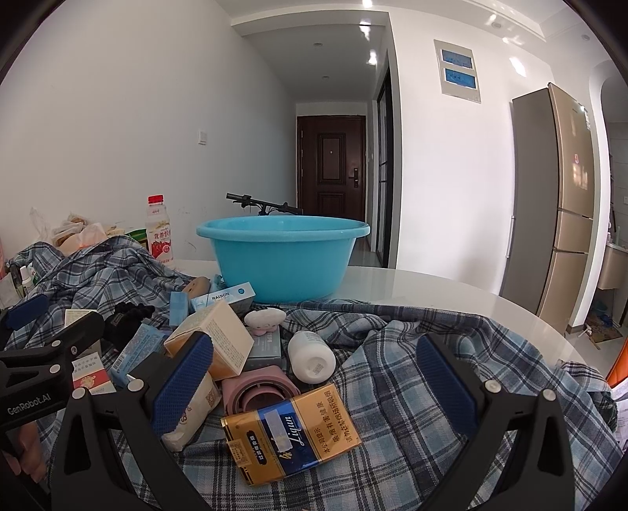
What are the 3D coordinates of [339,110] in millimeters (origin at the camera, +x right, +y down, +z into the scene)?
(478, -2719, 3651)

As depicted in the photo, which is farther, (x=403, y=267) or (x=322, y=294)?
(x=403, y=267)

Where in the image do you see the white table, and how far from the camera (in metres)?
(451,299), 0.396 metres

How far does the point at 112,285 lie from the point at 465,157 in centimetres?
187.4

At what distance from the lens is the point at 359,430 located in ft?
0.548

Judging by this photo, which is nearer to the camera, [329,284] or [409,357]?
[409,357]

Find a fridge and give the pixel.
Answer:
[557, 204]

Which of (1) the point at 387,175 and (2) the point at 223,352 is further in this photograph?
(1) the point at 387,175

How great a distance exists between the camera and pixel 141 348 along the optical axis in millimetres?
203

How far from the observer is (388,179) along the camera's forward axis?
95.58 inches

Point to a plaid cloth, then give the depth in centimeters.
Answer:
(412,374), 20.4 centimeters

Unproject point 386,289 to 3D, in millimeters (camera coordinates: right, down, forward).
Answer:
(143, 49, 446)

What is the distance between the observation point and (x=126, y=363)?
7.28 inches

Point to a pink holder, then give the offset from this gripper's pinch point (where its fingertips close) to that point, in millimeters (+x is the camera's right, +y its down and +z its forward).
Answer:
(259,393), offset (-41, 61, 30)

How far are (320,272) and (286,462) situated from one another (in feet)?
0.866

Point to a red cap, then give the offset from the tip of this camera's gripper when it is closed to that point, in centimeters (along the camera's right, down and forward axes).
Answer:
[156, 199], offset (-37.6, -19.1, 34.6)

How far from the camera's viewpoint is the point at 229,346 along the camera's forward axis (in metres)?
0.205

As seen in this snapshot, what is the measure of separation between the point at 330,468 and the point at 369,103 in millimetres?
4259

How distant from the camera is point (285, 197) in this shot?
3472 mm

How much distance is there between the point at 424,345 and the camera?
0.098 meters

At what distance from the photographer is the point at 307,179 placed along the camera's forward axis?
4.145m

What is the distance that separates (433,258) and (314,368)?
5.324ft

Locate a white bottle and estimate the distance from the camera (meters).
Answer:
(312, 356), 0.196 meters
